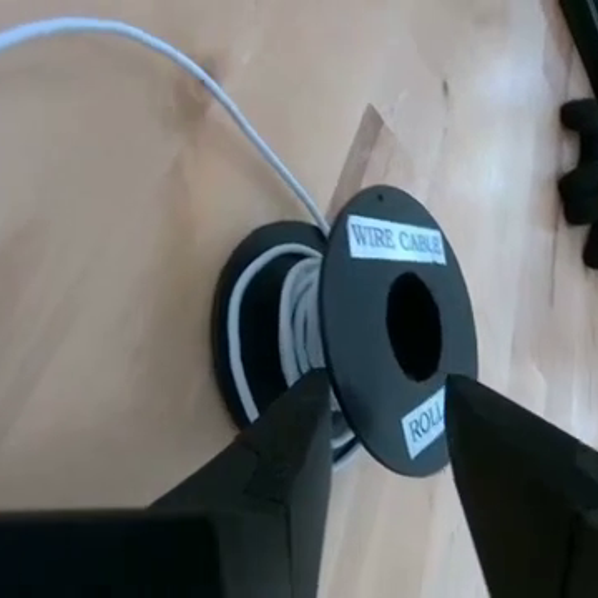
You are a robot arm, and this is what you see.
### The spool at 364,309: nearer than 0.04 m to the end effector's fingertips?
Yes.

